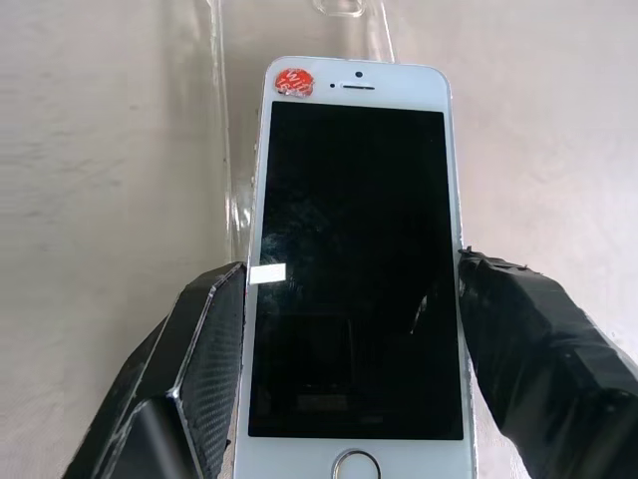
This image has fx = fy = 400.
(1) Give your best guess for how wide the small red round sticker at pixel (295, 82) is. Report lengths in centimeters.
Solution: 1.0 centimeters.
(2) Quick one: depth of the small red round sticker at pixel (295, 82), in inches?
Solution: 4.5 inches.
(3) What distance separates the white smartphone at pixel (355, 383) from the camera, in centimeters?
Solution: 9.0 centimeters.
